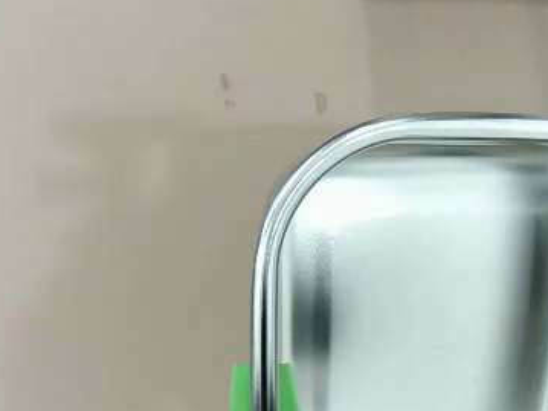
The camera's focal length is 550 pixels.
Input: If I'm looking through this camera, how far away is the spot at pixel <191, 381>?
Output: That's 13.4 in.
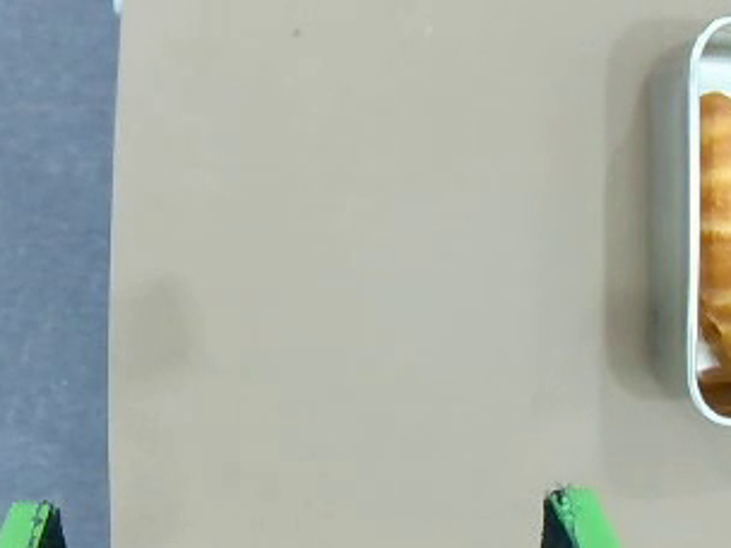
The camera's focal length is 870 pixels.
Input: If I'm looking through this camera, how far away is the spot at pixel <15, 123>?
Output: That's 47.6 in.
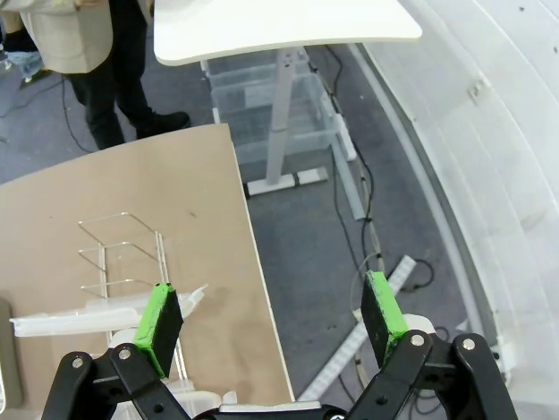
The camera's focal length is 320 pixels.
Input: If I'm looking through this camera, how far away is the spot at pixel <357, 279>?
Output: That's 56.6 in.
